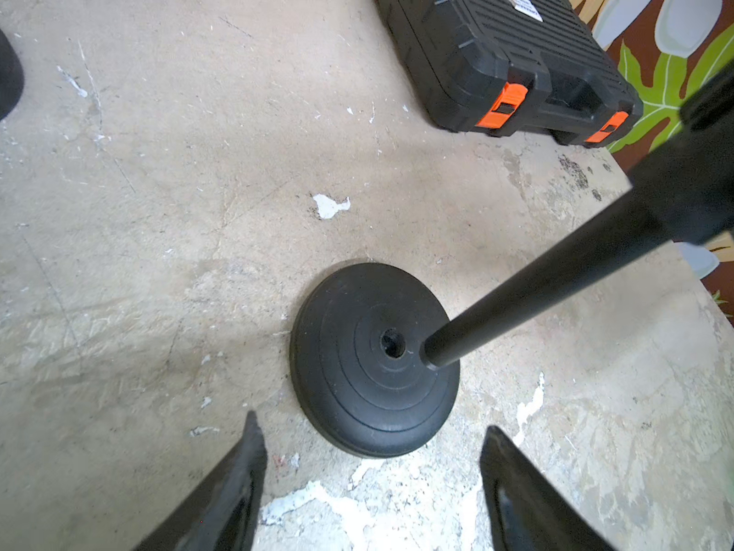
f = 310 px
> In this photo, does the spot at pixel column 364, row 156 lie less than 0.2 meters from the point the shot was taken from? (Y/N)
N
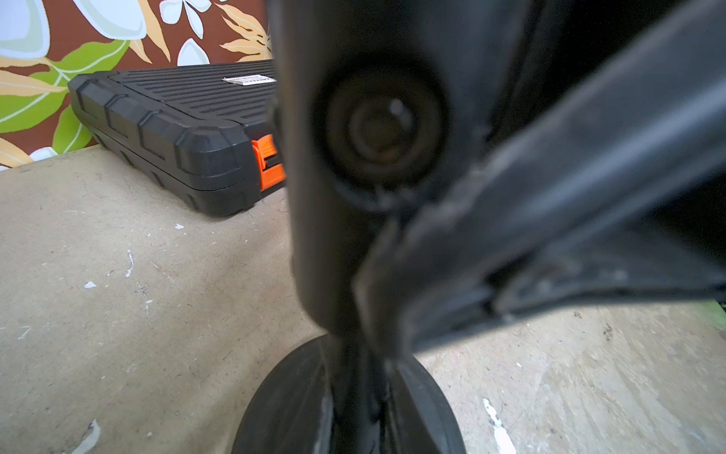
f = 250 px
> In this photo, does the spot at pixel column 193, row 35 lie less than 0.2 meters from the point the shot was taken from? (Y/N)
N
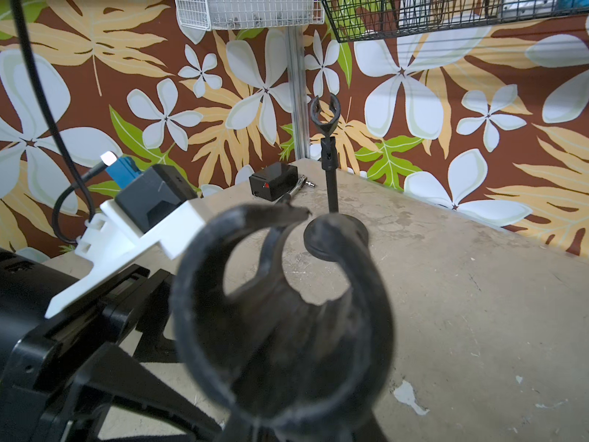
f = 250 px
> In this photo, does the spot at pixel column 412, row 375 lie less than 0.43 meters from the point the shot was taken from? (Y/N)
Y
